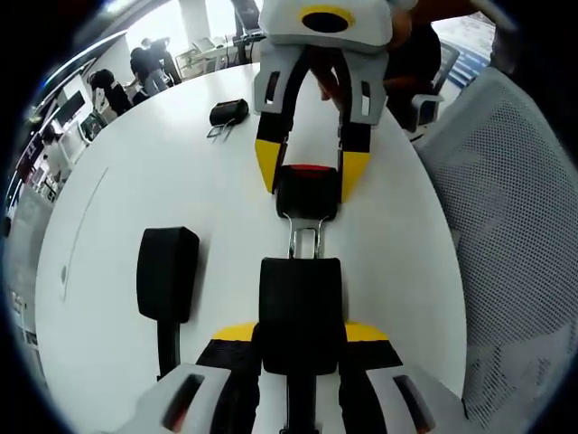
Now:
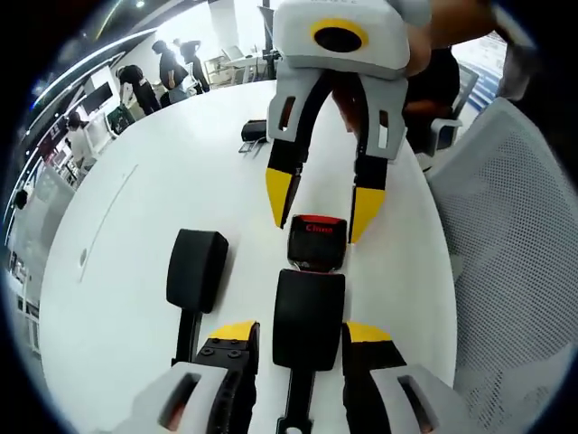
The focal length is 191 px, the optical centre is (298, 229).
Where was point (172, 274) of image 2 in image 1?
[142, 282]
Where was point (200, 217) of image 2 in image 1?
[169, 212]
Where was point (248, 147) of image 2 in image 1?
[218, 131]
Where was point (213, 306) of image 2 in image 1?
[190, 313]
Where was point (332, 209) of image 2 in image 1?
hidden
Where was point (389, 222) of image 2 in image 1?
[382, 198]
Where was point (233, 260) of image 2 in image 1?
[206, 257]
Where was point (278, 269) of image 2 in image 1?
[260, 259]
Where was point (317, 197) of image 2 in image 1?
hidden
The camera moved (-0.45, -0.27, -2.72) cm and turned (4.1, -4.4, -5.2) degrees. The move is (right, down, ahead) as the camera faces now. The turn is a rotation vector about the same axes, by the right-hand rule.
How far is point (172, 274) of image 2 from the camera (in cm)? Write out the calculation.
In image 1: (142, 282)
Lens distortion: too large to triangulate
Depth ≈ 14.3 cm
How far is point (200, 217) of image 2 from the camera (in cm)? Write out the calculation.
In image 1: (169, 212)
Lens distortion: too large to triangulate
Depth ≈ 20.7 cm
